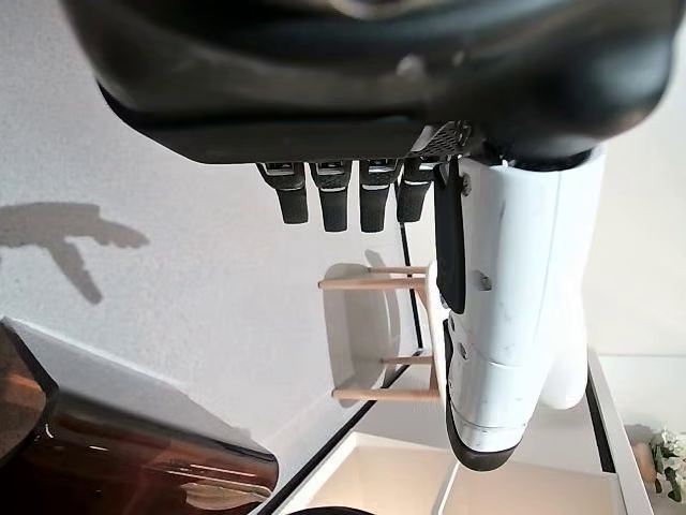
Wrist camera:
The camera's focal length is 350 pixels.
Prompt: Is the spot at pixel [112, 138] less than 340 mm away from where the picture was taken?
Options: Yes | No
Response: No

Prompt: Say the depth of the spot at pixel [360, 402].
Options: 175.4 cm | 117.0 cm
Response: 117.0 cm

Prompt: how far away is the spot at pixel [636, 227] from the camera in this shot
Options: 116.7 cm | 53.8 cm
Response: 116.7 cm

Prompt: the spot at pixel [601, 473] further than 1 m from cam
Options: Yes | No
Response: No

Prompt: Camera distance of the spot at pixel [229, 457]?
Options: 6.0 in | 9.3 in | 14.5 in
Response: 14.5 in

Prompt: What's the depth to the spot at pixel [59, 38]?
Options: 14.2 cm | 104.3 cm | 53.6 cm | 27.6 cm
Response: 53.6 cm

